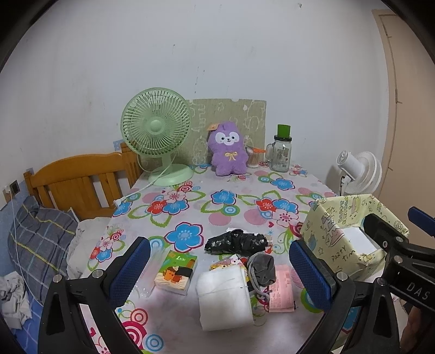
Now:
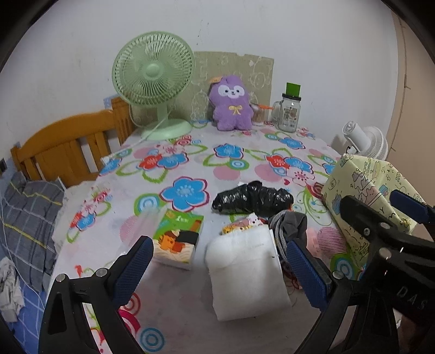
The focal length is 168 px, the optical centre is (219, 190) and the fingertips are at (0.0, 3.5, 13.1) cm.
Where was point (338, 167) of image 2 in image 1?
[312, 211]
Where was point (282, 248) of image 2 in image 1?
[253, 281]
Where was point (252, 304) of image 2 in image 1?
[226, 320]
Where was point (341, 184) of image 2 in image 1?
[314, 226]
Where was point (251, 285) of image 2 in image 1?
[226, 306]
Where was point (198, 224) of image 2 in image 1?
[192, 262]
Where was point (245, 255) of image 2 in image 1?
[222, 285]
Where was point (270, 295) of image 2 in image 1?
[239, 315]
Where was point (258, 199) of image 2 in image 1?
[239, 243]
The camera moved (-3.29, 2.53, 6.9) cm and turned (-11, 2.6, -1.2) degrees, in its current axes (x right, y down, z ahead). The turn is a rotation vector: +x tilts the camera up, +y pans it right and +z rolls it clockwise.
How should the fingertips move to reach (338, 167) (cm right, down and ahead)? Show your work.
In image 1: (312, 211)
Lens distortion: too large to triangulate
Estimated depth ≈ 21.9 cm
Right of the camera ≈ 19.3 cm
Down from the camera ≈ -3.7 cm
From the fingertips = (right, down, depth) - fingertips = (19.3, -3.7, 21.9) - (0.0, 3.5, 13.1) = (19.3, -7.2, 8.8) cm
Between the fingers? no
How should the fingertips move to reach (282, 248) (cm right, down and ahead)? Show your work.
In image 1: (253, 281)
Lens distortion: significant, but it mostly cancels in the depth
Without the rotation = (253, 281) rotated by (11, -2.6, 1.2) degrees = (241, 243)
Parallax in x = 241 - 282 = -41 px
Pixels from centre = 241 - 219 = 22 px
Depth = (focal length · move right - pixels from centre · move ahead) / parallax = (168 · (-3.29) - 22 · 6.9) / (-41) = (-552.72 - 151.8) / (-41) = -704.52 / (-41) = 17.2 cm
Right of the camera ≈ 7.1 cm
Down from the camera ≈ 6.6 cm
From the fingertips = (right, down, depth) - fingertips = (7.1, 6.6, 17.2) - (0.0, 3.5, 13.1) = (7.1, 3.1, 4.1) cm
Between the fingers? no
